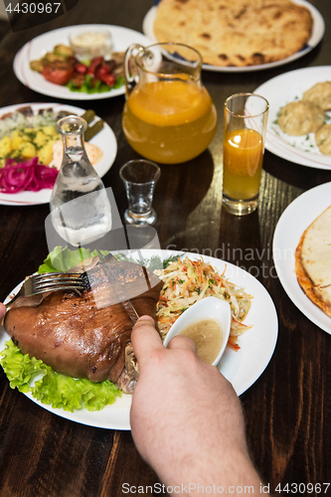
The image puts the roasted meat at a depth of 79.6cm.
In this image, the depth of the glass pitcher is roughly 99.9cm.
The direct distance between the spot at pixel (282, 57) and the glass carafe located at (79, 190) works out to 55.5cm.
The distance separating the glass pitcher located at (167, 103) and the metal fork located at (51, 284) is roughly 34.9cm.
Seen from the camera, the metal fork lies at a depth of 80.7cm.
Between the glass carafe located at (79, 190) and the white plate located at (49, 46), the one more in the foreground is the glass carafe.
